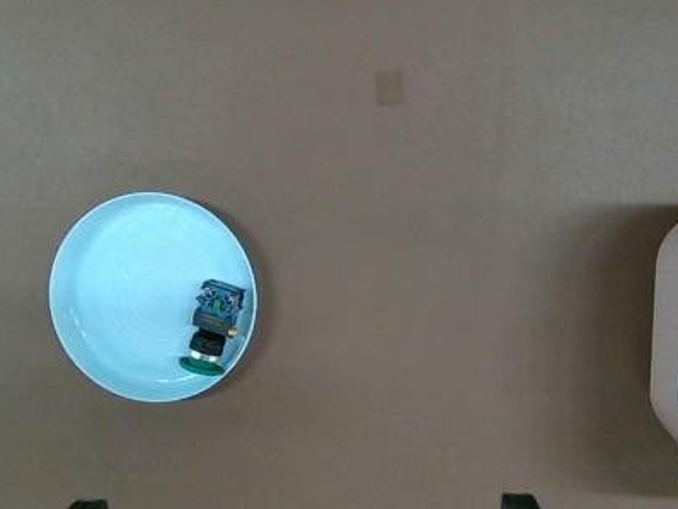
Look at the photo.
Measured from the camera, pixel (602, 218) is 21.9 inches away.
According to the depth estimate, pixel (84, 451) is 24.1 inches from the camera.
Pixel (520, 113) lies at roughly 21.9 inches from the camera.
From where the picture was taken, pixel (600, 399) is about 22.4 inches away.
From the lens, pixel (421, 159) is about 22.3 inches away.
